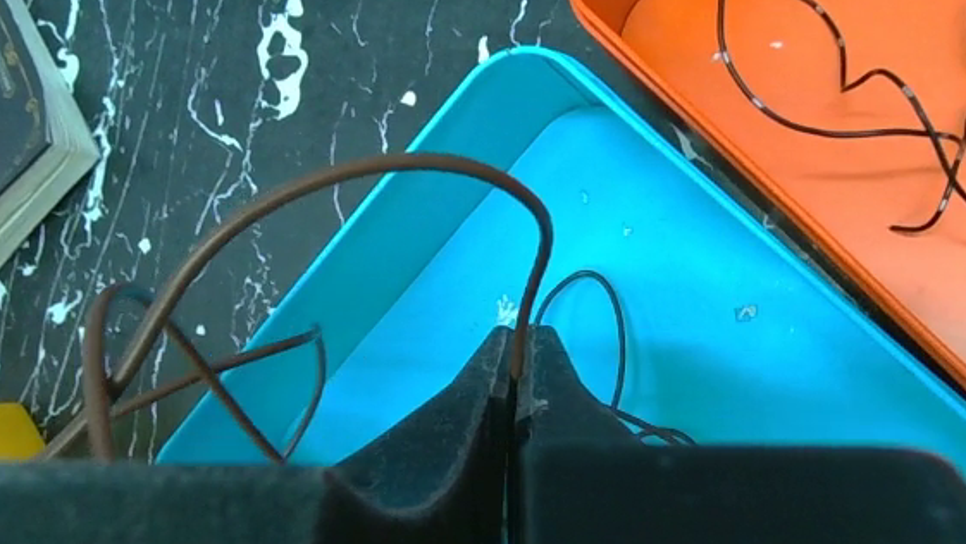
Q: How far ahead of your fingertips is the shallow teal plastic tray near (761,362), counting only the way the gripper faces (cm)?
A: 3.2 cm
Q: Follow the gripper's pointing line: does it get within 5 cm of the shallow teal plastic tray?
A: No
